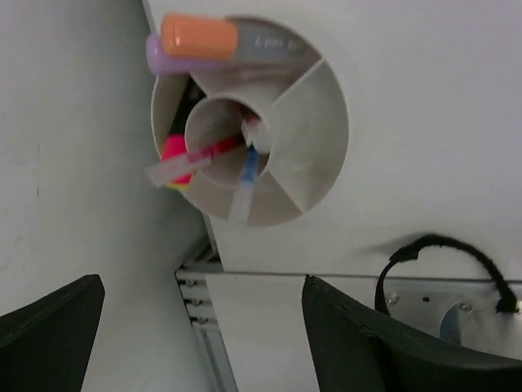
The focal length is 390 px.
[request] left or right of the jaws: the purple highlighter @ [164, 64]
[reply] I'm going with left.
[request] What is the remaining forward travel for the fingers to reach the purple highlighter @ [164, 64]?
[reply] 0.159 m or so.
